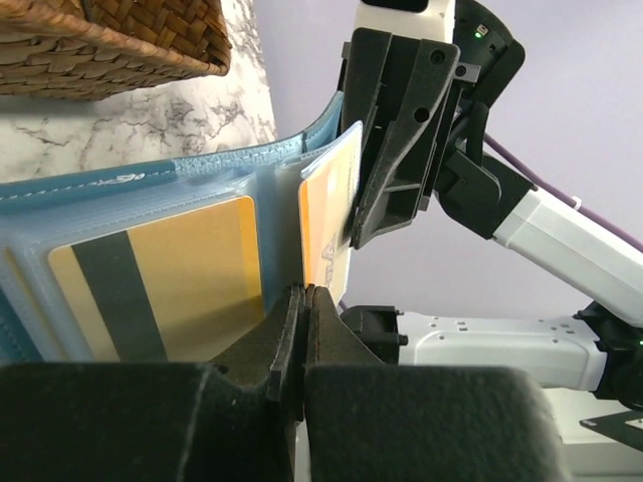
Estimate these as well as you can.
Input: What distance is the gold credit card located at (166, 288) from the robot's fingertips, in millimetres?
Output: approximately 55 mm
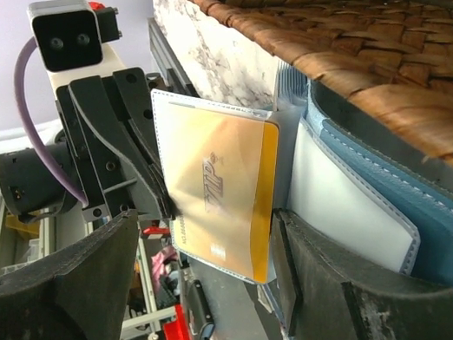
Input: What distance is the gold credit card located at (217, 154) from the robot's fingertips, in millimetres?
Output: approximately 28 mm
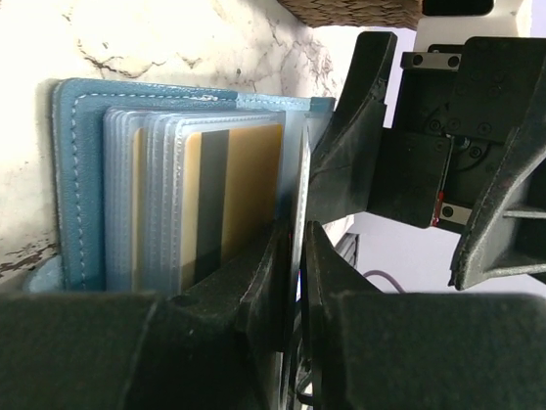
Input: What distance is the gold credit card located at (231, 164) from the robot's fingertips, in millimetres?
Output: approximately 49 mm
